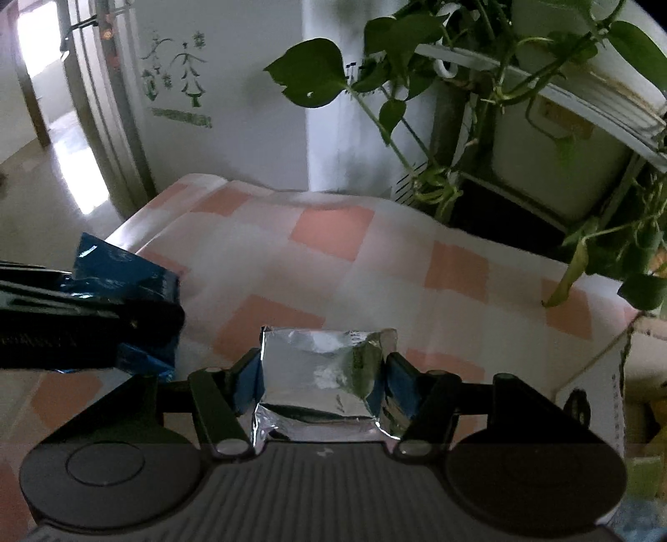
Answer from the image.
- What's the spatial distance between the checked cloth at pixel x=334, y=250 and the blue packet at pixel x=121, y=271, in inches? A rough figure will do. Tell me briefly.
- It comes to 6 in.
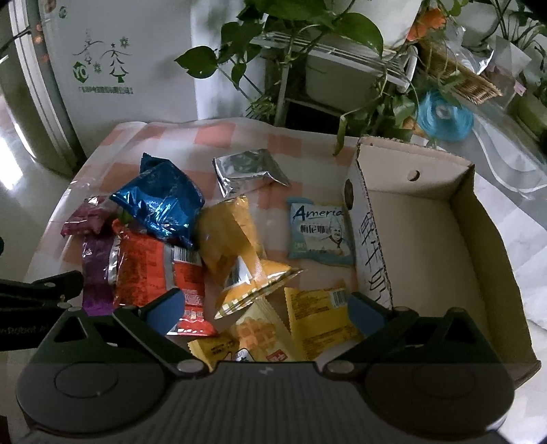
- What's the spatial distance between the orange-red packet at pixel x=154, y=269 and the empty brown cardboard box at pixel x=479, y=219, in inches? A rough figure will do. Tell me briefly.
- It comes to 15 in.
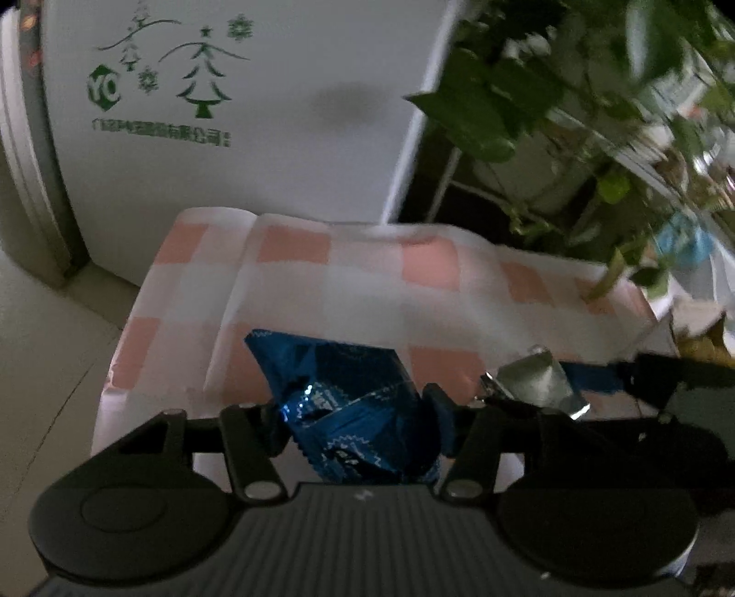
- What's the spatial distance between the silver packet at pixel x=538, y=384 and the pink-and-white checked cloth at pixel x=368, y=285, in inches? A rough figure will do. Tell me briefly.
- It comes to 5 in.
